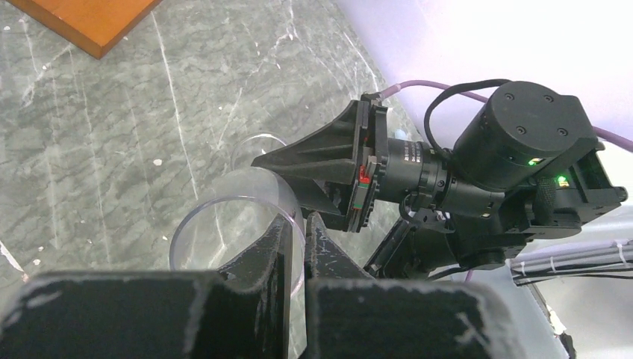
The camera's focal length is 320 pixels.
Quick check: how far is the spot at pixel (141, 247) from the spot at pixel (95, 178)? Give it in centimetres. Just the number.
6

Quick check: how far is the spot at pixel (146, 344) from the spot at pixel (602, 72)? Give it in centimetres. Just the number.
68

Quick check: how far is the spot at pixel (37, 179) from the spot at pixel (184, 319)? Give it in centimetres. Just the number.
27

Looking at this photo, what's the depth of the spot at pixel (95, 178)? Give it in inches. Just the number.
10

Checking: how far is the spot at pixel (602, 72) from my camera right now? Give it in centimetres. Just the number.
49

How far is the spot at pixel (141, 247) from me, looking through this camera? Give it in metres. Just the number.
0.25

